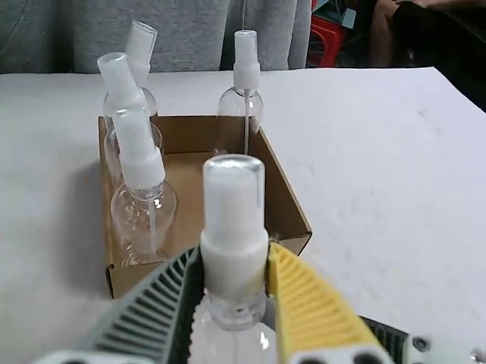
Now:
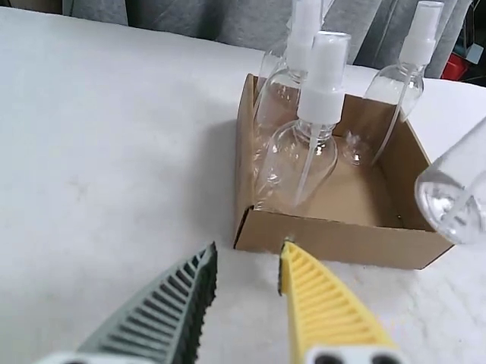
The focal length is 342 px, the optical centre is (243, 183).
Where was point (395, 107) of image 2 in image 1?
[246, 122]
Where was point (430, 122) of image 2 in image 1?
[294, 115]
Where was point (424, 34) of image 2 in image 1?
[248, 62]
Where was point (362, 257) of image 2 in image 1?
hidden
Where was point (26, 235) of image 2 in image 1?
out of view
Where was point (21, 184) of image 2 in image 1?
out of view
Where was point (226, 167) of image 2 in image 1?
[99, 213]
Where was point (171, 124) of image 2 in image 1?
[32, 180]
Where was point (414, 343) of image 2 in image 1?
hidden
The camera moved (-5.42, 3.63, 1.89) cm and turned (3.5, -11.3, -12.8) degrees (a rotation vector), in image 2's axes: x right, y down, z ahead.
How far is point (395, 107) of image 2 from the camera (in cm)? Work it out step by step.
In image 1: (246, 122)
Lens distortion: small
With the camera's turn undone = (246, 122) rotated by (-3.5, 11.3, 12.8) degrees = (325, 152)
Parallax in x = 325 - 395 = -70 px
Pixels from centre = 325 - 243 = 82 px
Depth = (focal length · move right - pixels from centre · move ahead) / parallax = (342 · (-5.42) - 82 · 1.89) / (-70) = (-1853.64 - 154.98) / (-70) = -2008.62 / (-70) = 28.7 cm
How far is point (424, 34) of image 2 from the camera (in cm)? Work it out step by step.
In image 1: (248, 62)
Lens distortion: small
With the camera's turn undone = (248, 62) rotated by (-3.5, 11.3, 12.8) degrees = (340, 93)
Parallax in x = 340 - 424 = -84 px
Pixels from centre = 340 - 243 = 97 px
Depth = (focal length · move right - pixels from centre · move ahead) / parallax = (342 · (-5.42) - 97 · 1.89) / (-84) = (-1853.64 - 183.33) / (-84) = -2036.97 / (-84) = 24.2 cm
